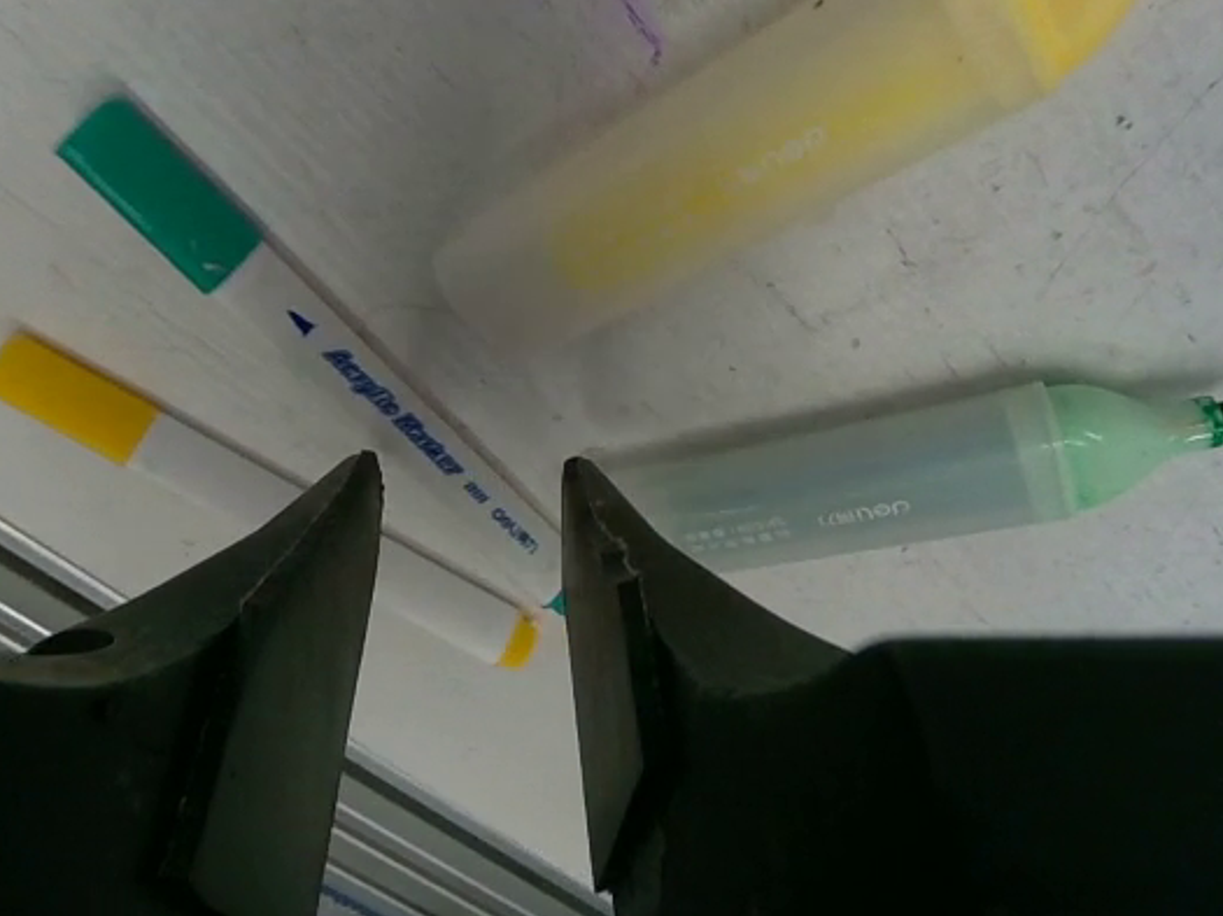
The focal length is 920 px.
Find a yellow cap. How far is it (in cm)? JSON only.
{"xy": [47, 385], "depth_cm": 17.1}
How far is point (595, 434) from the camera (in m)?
0.163
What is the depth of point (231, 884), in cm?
7.6
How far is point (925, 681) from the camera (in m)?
0.034
